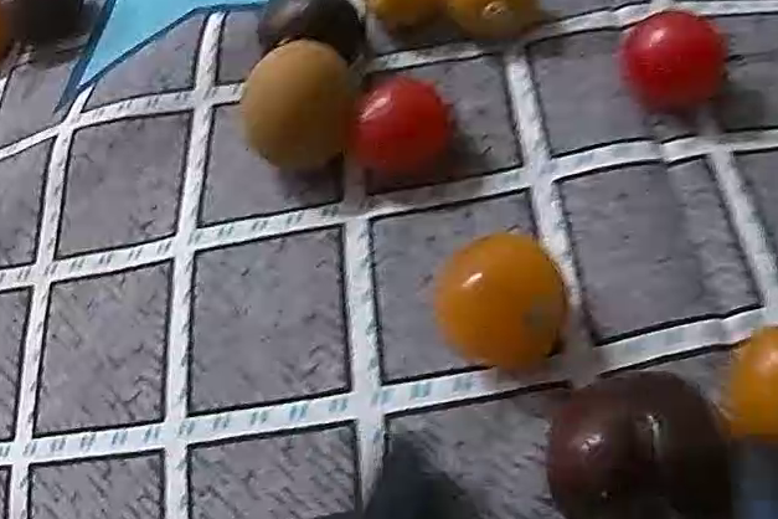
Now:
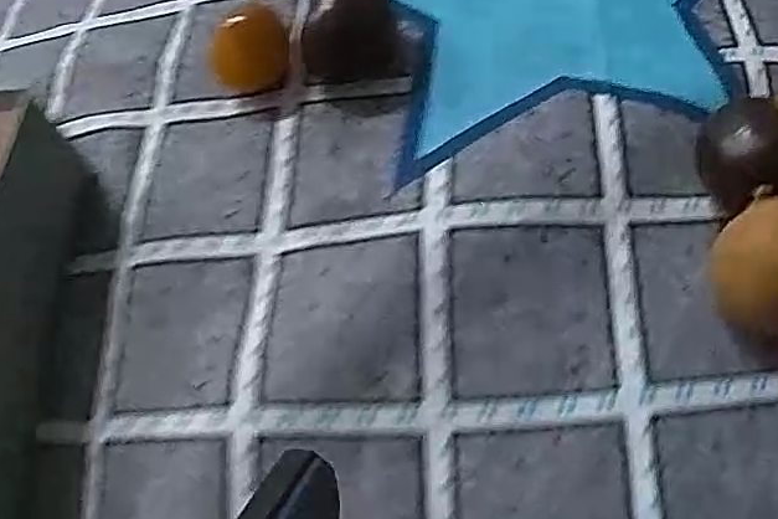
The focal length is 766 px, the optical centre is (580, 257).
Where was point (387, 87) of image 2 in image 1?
[72, 43]
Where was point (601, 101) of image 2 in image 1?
[213, 17]
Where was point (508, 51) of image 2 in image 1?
out of view
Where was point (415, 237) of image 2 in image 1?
[51, 141]
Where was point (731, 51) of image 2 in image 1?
out of view
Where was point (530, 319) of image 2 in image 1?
[121, 190]
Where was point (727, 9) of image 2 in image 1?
out of view
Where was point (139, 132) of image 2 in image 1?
out of view
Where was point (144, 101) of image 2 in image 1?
out of view
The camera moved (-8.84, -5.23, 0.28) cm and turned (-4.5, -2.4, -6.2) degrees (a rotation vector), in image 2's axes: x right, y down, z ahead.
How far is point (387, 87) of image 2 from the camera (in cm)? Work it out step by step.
Match in image 1: (72, 43)
Lens distortion: too large to triangulate
Depth ≈ 18.5 cm
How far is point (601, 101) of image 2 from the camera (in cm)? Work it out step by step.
Match in image 1: (213, 17)
Lens distortion: too large to triangulate
Depth ≈ 18.2 cm
